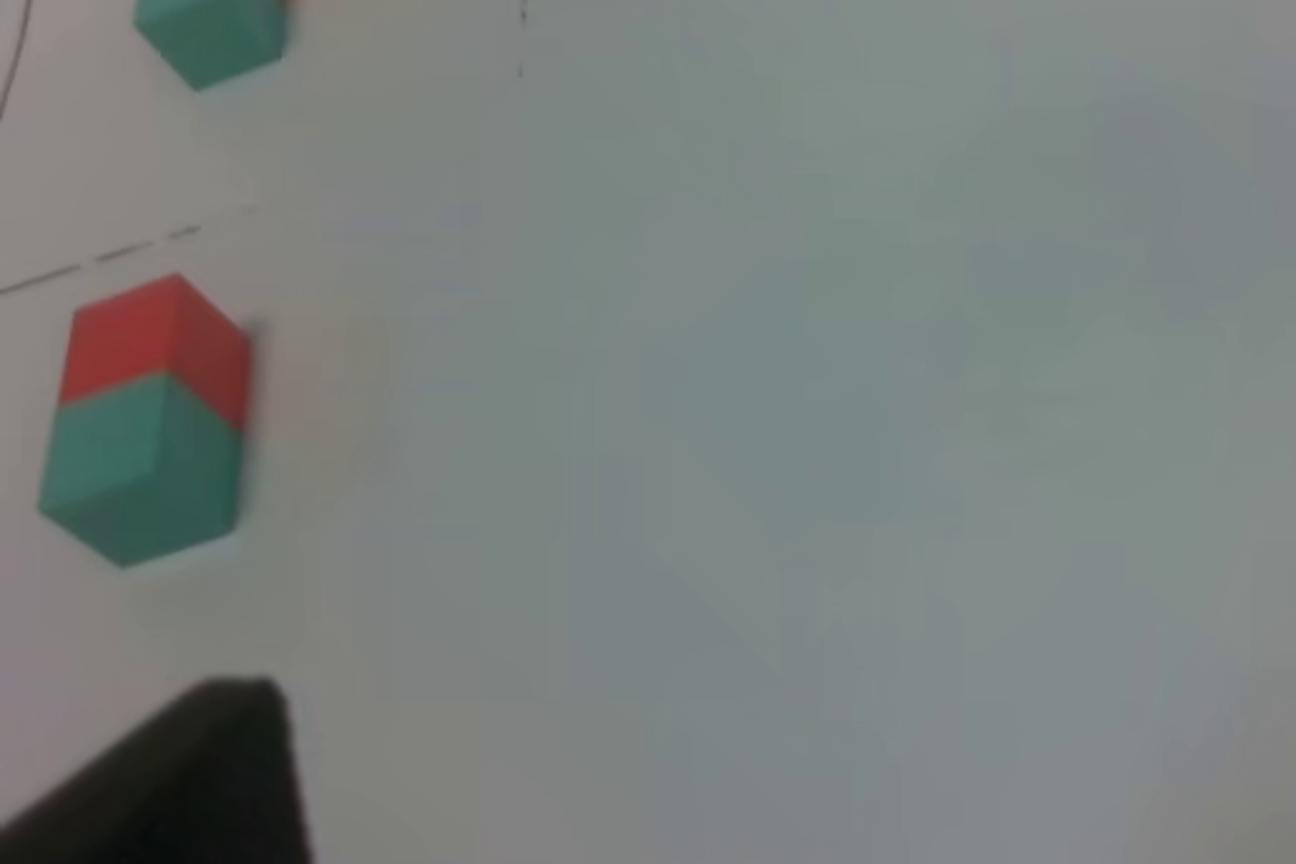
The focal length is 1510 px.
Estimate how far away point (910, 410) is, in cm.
44.8
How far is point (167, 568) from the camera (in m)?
0.476
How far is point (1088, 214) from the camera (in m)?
0.476
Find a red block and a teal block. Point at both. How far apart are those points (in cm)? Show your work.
Red block: at (154, 327), depth ≈ 47.7 cm
Teal block: at (141, 465), depth ≈ 44.4 cm
Gap across the image ≈ 4.2 cm
Depth gap = 47.7 − 44.4 = 3.3 cm
Straight-line distance = √(gap across the image² + depth gap²) = √(4.2² + 3.3²) = 5.3 cm
